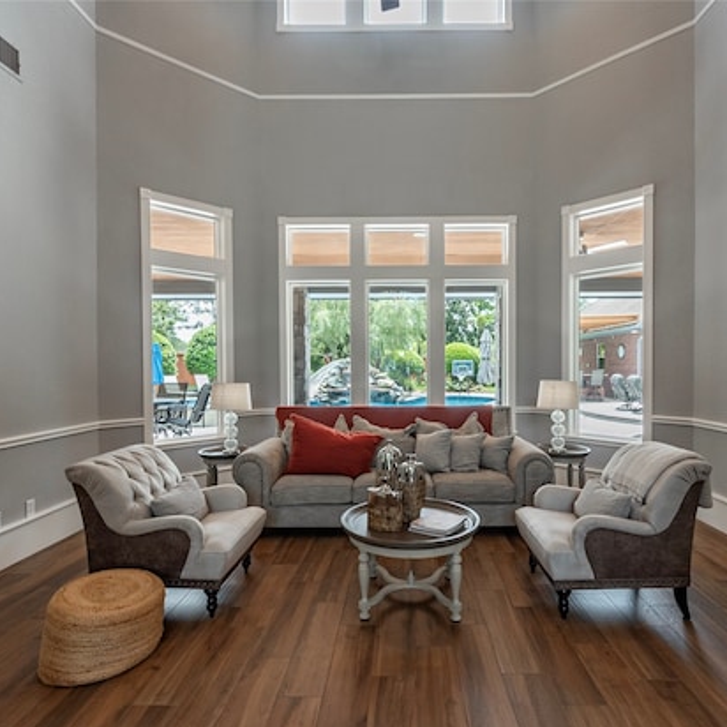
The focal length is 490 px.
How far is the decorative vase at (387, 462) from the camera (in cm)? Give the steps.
Edge pixels: (391, 442), (380, 485)
Real size ≈ 26.6 cm
Size in the image = √((391 − 380)² + (485 − 442)²) = 44 px
Distance = focal length × real size / size in the image = 490 × 26.6 / 44 = 296.2 cm
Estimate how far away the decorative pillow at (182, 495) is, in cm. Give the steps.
Edge pixels: (149, 506), (208, 506)
Real size ≈ 36.3 cm
Size in the image = 208 − 149 = 59 px
Distance = focal length × real size / size in the image = 490 × 36.3 / 59 = 301.5 cm
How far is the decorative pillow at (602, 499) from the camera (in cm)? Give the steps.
Edge pixels: (574, 501), (632, 502)
Real size ≈ 35.1 cm
Size in the image = √((632 − 574)² + (502 − 501)²) = 58 px
Distance = focal length × real size / size in the image = 490 × 35.1 / 58 = 296.5 cm
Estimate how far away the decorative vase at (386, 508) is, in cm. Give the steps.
Edge pixels: (385, 483), (385, 533)
Real size ≈ 28.7 cm
Size in the image = 533 − 483 = 50 px
Distance = focal length × real size / size in the image = 490 × 28.7 / 50 = 281.3 cm
